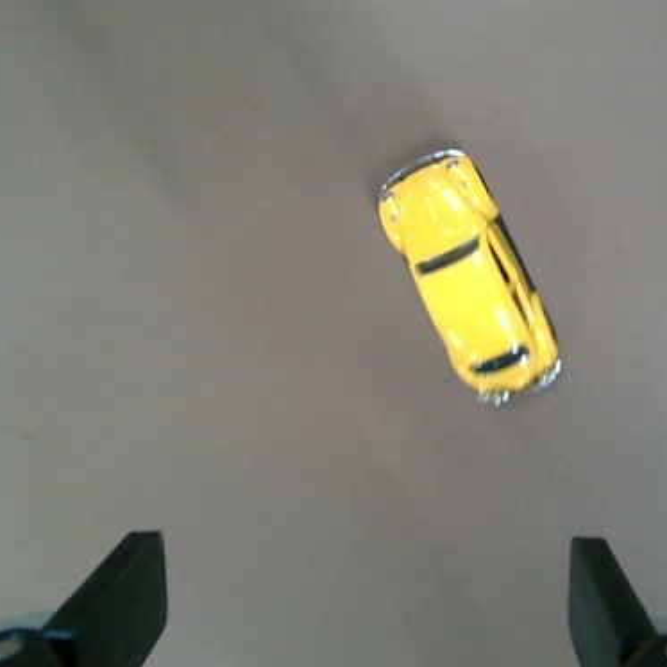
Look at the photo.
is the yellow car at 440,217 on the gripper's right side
Yes
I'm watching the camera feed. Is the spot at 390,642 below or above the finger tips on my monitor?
Below
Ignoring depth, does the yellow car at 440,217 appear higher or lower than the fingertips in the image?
Higher
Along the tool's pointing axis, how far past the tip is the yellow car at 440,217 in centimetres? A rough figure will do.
13 centimetres
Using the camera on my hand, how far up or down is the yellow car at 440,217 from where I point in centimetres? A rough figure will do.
Up by 8 centimetres
